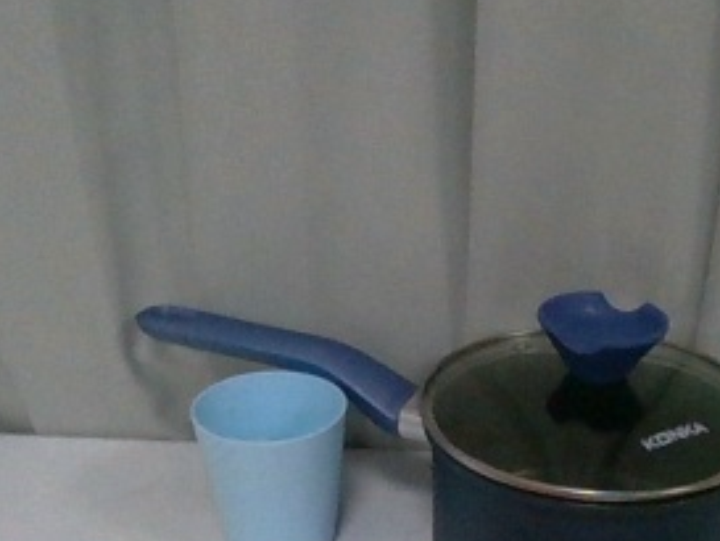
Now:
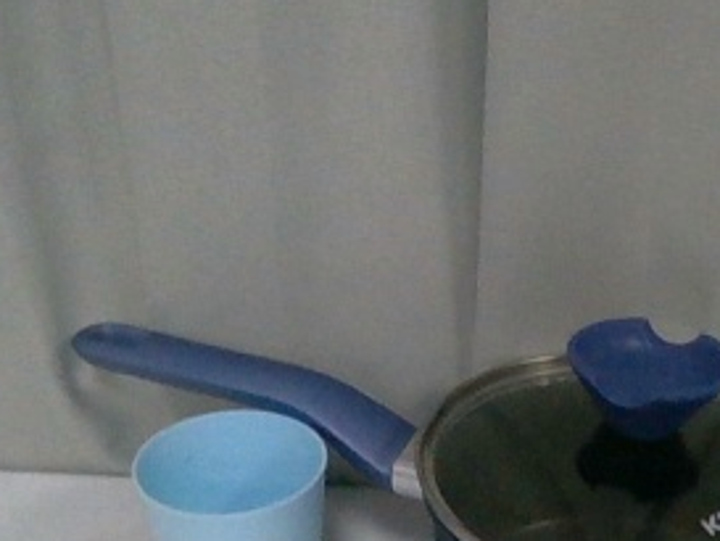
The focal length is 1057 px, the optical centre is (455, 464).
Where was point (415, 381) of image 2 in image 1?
[417, 349]
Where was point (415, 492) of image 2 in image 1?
[417, 433]
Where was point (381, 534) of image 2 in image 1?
[388, 482]
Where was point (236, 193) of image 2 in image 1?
[273, 196]
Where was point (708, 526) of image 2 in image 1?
[646, 444]
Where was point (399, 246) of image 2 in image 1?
[404, 239]
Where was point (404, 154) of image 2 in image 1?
[408, 164]
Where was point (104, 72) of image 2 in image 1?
[171, 100]
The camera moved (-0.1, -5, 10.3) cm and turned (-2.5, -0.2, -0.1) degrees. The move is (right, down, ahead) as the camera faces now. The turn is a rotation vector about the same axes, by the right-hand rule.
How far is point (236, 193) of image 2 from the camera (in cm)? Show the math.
Match in image 1: (273, 196)
Lens distortion: small
Without the rotation = (273, 196) rotated by (2.5, 0.2, 0.1) degrees = (275, 146)
Shift in y = 146 − 193 = -47 px
Pixels from centre = 146 − 464 = -318 px
Depth = (focal length × move down − pixels from centre × move ahead) / shift = (1057 × (-5) − (-318) × 10.3) / (-47) = (-5285 − (-3275.4)) / (-47) = -2009.6 / (-47) = 42.8 cm
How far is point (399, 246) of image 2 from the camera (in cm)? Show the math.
Match in image 1: (404, 239)
Lens distortion: small
Without the rotation = (404, 239) rotated by (2.5, 0.2, 0.1) degrees = (408, 190)
Shift in y = 190 − 246 = -56 px
Pixels from centre = 190 − 464 = -274 px
Depth = (focal length × move down − pixels from centre × move ahead) / shift = (1057 × (-5) − (-274) × 10.3) / (-56) = (-5285 − (-2822.2)) / (-56) = -2462.8 / (-56) = 44.0 cm
